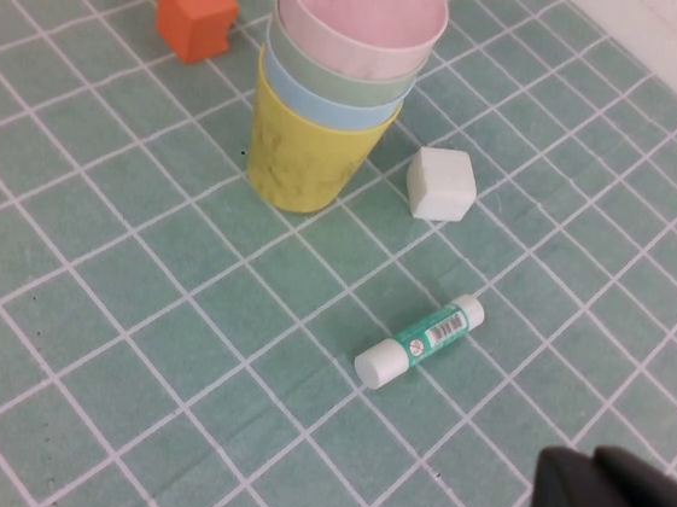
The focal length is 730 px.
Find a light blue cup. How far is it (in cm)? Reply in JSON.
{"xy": [321, 111], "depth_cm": 34.4}
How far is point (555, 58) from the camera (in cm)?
58.0
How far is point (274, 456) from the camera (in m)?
0.360
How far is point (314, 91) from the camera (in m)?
0.335
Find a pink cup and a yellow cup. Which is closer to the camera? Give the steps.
Pink cup: pixel (362, 39), depth ≈ 30.6 cm
Yellow cup: pixel (303, 162), depth ≈ 38.0 cm
Compare the depths: 30.6 < 38.0
Closer: pink cup
